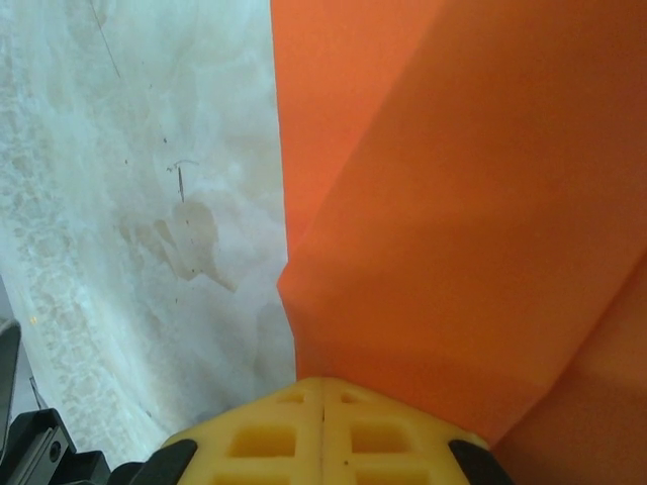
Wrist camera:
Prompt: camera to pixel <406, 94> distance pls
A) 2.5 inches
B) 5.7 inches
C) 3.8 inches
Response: A

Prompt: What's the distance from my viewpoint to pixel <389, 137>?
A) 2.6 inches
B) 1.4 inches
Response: A

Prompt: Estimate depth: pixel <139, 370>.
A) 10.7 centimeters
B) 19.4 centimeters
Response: B

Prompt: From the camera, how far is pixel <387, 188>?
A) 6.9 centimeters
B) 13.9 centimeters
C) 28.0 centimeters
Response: A

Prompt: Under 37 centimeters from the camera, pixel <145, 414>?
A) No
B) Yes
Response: B

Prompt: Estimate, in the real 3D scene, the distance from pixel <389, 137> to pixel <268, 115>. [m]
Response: 0.030 meters

